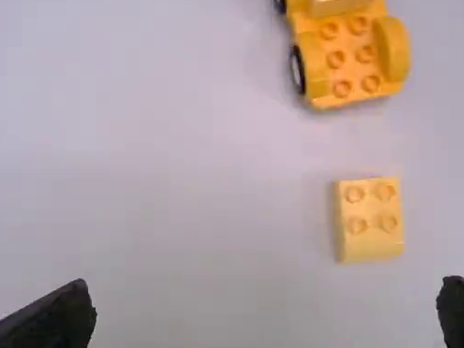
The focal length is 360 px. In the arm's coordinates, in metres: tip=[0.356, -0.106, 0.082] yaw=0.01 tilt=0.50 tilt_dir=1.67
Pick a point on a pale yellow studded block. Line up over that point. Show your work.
Pale yellow studded block: at (370, 228)
Spot straight below the gripper: (277, 235)
Error right in the image ≈ 0.051 m
Error up in the image ≈ 0.005 m
Image right, in the arm's axes = (cos(yaw), sin(yaw)) = (cos(0.01), sin(0.01)) = (1.000, 0.010)
Image up, in the arm's axes = (-sin(yaw), cos(yaw)) = (-0.010, 1.000)
Move = error right * image right + error up * image up = 0.051 * (1.000, 0.010) + 0.005 * (-0.010, 1.000) = (0.051, 0.006) m
Goal = tip + move = (0.356, -0.106) + (0.051, 0.006) = (0.407, -0.100) m
Length of the move = sqrt(0.051^2 + 0.006^2) = 0.051 m
Lined up before the move (within 0.02 m)? 0.051 >= 0.02, so no
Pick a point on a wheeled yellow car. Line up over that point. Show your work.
Wheeled yellow car: at (350, 53)
Spot straight below the gripper: (277, 235)
Error right in the image ≈ 0.040 m
Error up in the image ≈ 0.099 m
Image right, in the arm's axes = (cos(yaw), sin(yaw)) = (cos(0.01), sin(0.01)) = (1.000, 0.010)
Image up, in the arm's axes = (-sin(yaw), cos(yaw)) = (-0.010, 1.000)
Move = error right * image right + error up * image up = 0.040 * (1.000, 0.010) + 0.099 * (-0.010, 1.000) = (0.039, 0.099) m
Goal = tip + move = (0.356, -0.106) + (0.039, 0.099) = (0.395, -0.007) m
Length of the move = sqrt(0.039^2 + 0.099^2) = 0.106 m
Lined up before the move (within 0.02 m)? 0.106 >= 0.02, so no
